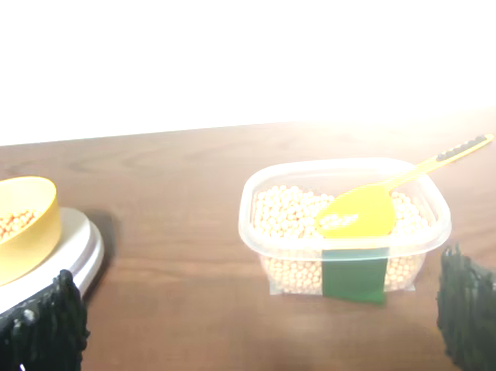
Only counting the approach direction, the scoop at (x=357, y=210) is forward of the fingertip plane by 192 mm.
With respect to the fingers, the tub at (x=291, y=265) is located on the right.
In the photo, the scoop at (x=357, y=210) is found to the right of the gripper.
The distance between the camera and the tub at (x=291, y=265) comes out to 271 mm.
